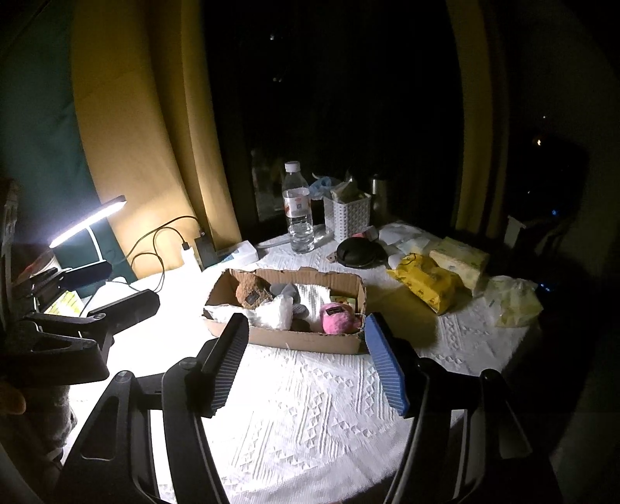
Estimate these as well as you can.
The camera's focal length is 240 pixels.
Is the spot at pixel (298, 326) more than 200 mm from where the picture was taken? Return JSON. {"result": true}
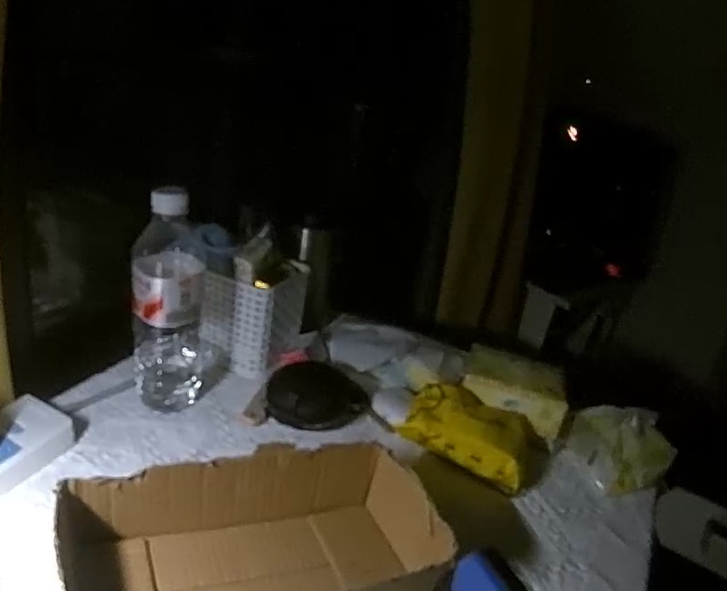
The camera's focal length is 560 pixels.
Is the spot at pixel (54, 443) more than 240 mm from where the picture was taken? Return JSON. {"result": true}
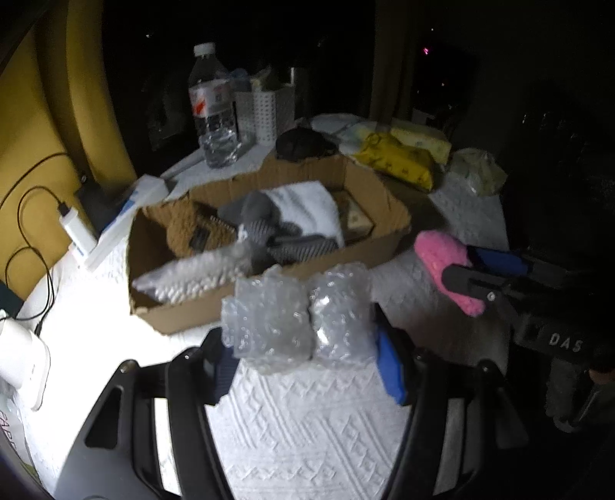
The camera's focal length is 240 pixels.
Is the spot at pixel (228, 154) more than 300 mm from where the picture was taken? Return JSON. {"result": true}
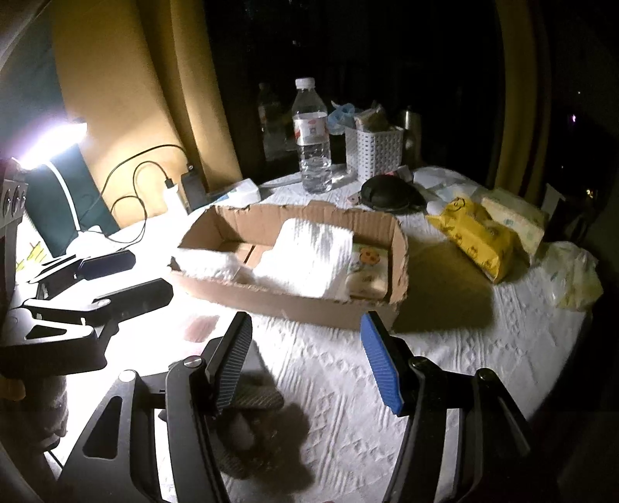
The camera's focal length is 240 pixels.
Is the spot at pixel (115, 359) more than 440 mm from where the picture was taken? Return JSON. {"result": false}
